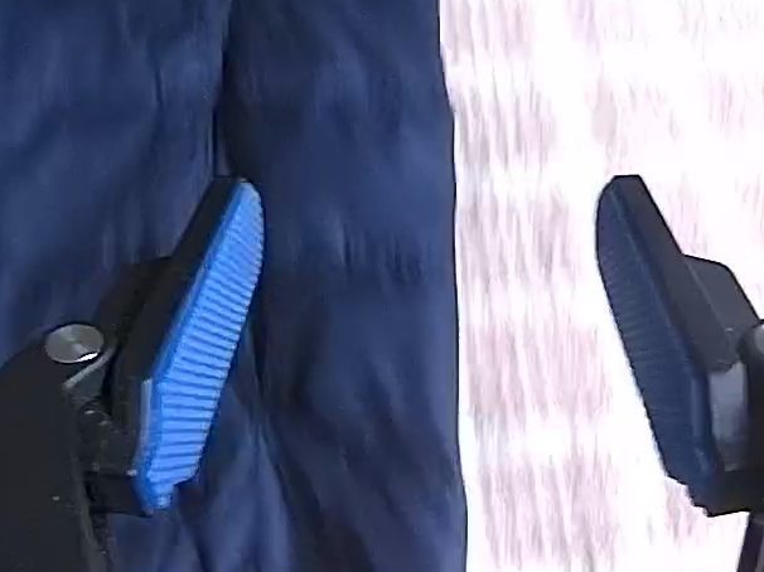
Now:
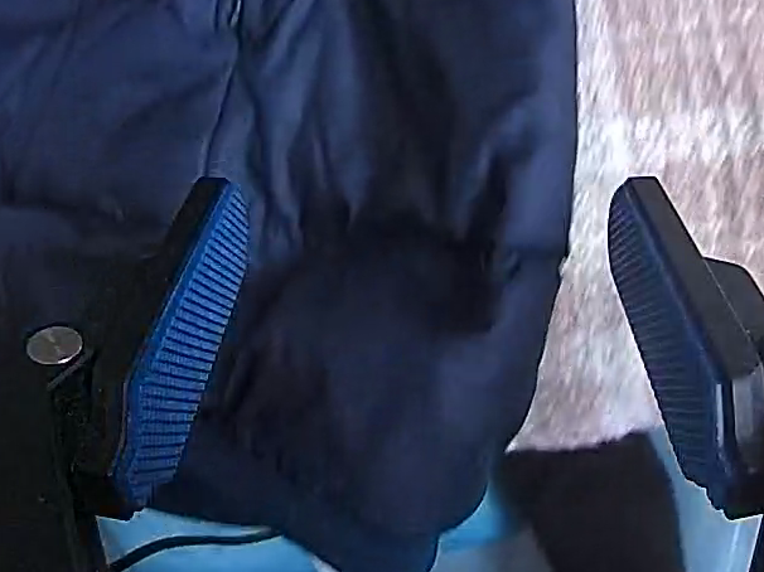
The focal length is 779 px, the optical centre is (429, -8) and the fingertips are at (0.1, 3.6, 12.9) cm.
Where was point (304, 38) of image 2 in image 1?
[242, 498]
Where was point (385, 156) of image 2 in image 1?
out of view
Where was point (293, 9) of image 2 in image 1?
[232, 472]
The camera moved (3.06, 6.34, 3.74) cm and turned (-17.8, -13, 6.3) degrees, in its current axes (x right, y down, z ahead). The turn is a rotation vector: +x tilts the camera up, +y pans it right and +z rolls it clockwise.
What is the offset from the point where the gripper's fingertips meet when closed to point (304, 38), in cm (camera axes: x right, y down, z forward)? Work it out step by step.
Match in image 1: (242, 498)
Lens distortion: too large to triangulate
Depth by eye ~ 15.8 cm
Right of the camera = (x - centre x) * depth / focal length = (304 - 429) * 15.8 / 779 = -2.5 cm
Down from the camera = (y - centre y) * depth / focal length = (38 - (-8)) * 15.8 / 779 = 0.9 cm
Offset = (right, down, depth) - fingertips = (-2.5, 0.9, 15.8) - (0.1, 3.6, 12.9) = (-2.6, -2.7, 2.9) cm
Between the fingers? no
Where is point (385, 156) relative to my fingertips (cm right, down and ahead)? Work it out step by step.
Match in image 1: out of view, so can't triangulate
Depth by eye ~ 14.0 cm
Right of the camera = (x - centre x) * depth / focal length = (385 - 429) * 14.0 / 779 = -0.8 cm
Down from the camera = (y - centre y) * depth / focal length = (156 - (-8)) * 14.0 / 779 = 2.9 cm
Offset = (right, down, depth) - fingertips = (-0.8, 2.9, 14.0) - (0.1, 3.6, 12.9) = (-0.9, -0.7, 1.1) cm
Between the fingers? maybe
